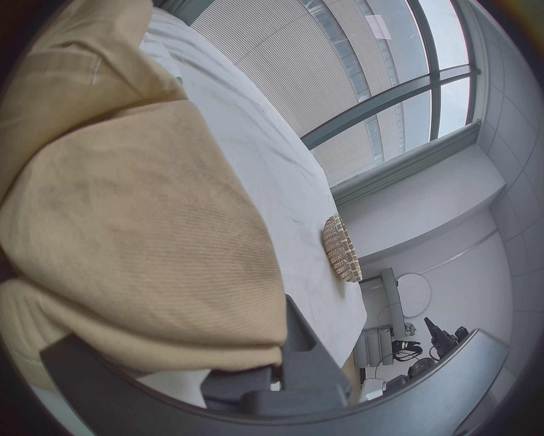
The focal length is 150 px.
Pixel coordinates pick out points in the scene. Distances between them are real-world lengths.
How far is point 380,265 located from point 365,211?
94.1 centimetres

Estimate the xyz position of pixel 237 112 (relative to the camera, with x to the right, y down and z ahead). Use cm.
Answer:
(-9.8, -30.0, 35.7)

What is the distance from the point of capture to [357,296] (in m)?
0.725

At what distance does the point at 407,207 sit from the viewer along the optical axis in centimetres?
143.0

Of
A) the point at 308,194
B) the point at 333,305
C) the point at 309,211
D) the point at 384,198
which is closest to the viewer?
the point at 333,305

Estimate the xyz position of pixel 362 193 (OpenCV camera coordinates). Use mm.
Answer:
(1183, -321, 1707)

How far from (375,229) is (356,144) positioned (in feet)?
3.515

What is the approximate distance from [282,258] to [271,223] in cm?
7.1

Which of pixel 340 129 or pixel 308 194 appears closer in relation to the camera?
pixel 308 194

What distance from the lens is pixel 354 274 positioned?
0.416 meters

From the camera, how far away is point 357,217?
5.980 ft

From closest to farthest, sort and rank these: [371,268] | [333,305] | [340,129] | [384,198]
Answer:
1. [333,305]
2. [340,129]
3. [384,198]
4. [371,268]

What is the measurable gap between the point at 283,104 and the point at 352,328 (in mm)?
1520

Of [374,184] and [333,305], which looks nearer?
[333,305]

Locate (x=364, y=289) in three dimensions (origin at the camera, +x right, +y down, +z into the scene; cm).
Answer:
(148.6, 115.1, 196.0)

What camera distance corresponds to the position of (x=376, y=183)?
1.596m

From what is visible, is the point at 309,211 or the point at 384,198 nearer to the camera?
the point at 309,211

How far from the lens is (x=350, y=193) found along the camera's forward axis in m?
1.733

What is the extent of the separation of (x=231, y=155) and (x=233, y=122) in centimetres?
12.7

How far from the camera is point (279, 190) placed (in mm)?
378

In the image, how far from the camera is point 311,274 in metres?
0.345

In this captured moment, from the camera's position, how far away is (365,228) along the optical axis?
1716 millimetres

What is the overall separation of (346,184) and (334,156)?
41.1cm
